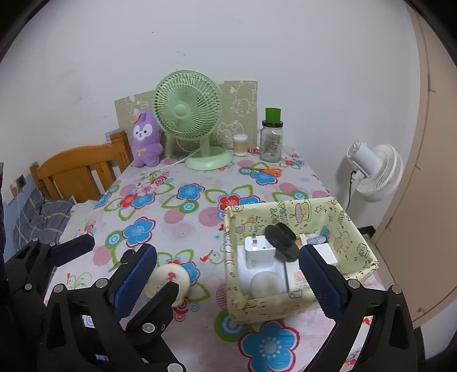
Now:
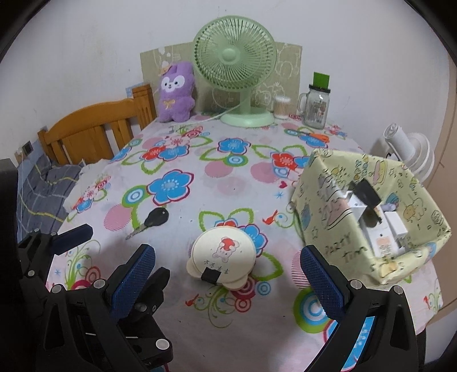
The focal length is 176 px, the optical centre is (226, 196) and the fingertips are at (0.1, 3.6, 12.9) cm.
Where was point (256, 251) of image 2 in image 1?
[191, 281]
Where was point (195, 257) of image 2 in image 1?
[150, 284]
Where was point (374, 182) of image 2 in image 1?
[298, 221]
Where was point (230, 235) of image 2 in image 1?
[173, 270]
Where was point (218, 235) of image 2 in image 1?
[166, 270]
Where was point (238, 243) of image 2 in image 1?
[178, 276]
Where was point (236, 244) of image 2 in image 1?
[177, 276]
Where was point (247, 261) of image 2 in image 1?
[183, 288]
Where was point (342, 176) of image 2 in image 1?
[260, 222]
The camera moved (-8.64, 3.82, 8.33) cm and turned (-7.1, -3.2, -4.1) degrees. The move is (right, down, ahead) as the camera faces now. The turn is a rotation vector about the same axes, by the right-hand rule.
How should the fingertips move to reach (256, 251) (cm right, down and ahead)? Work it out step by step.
Same point in image 1: (191, 281)
Lens distortion: too large to triangulate
Depth ≈ 19.1 cm
Right of the camera ≈ 3.3 cm
Down from the camera ≈ 6.3 cm
Offset = (right, down, depth) - fingertips = (3.3, 6.3, 19.1) - (0.1, 3.6, 12.9) = (3.2, 2.7, 6.2) cm
Between the fingers? no
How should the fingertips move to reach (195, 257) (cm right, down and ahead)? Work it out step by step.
Same point in image 1: (150, 284)
Lens distortion: too large to triangulate
Depth ≈ 18.8 cm
Right of the camera ≈ -3.5 cm
Down from the camera ≈ 6.9 cm
Offset = (right, down, depth) - fingertips = (-3.5, 6.9, 18.8) - (0.1, 3.6, 12.9) = (-3.6, 3.3, 5.9) cm
Between the fingers? no
